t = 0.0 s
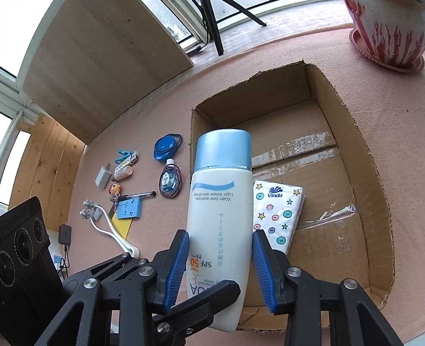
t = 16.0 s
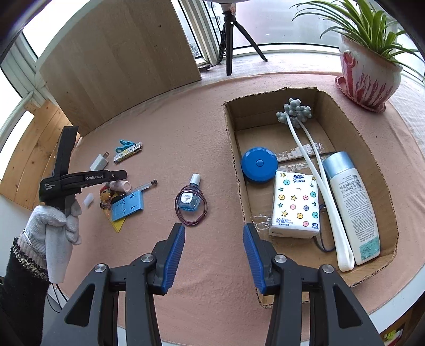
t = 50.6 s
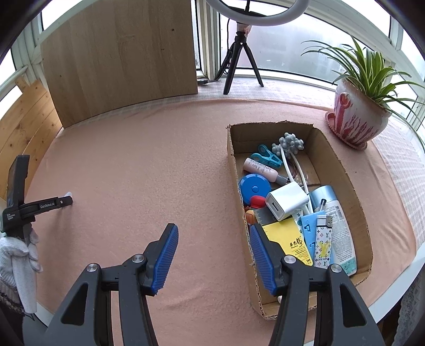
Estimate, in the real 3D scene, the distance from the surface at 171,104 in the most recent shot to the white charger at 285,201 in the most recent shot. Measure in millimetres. The real-world distance between the surface at 171,104 in the most recent shot and the white charger at 285,201 in the most recent shot is approximately 369 mm.
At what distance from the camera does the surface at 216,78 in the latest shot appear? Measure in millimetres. Relative to the camera, the surface at 216,78 in the latest shot sits at a depth of 465 mm.
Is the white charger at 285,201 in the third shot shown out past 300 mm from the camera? No.
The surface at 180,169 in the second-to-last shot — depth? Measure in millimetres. The picture puts the surface at 180,169 in the second-to-last shot at a depth of 265 mm.
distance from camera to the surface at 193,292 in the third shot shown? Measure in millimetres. Judging by eye, the surface at 193,292 in the third shot shown is 176 mm from the camera.
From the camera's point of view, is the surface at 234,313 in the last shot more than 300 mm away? No.
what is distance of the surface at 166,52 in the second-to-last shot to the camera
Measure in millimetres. The estimated depth of the surface at 166,52 in the second-to-last shot from the camera is 321 mm.
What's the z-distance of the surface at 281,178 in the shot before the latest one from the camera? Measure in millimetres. The surface at 281,178 in the shot before the latest one lies at roughly 178 mm from the camera.
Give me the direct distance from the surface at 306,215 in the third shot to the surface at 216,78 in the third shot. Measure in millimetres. A straight line from the surface at 306,215 in the third shot to the surface at 216,78 in the third shot would be 498 mm long.
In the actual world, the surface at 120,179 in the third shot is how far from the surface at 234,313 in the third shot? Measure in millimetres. The surface at 234,313 in the third shot lies at a distance from the surface at 120,179 in the third shot of about 288 mm.
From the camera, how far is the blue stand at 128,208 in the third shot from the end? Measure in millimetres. The camera sees the blue stand at 128,208 in the third shot from the end at a depth of 340 mm.
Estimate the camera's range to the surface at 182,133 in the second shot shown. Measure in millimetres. The surface at 182,133 in the second shot shown is at a depth of 304 mm.
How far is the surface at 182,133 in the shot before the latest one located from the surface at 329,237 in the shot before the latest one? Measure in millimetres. As the crow flies, the surface at 182,133 in the shot before the latest one to the surface at 329,237 in the shot before the latest one is 298 mm.
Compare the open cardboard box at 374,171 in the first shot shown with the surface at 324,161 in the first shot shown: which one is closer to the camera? Weighing the open cardboard box at 374,171 in the first shot shown against the surface at 324,161 in the first shot shown for camera distance, the nearer is the open cardboard box at 374,171 in the first shot shown.
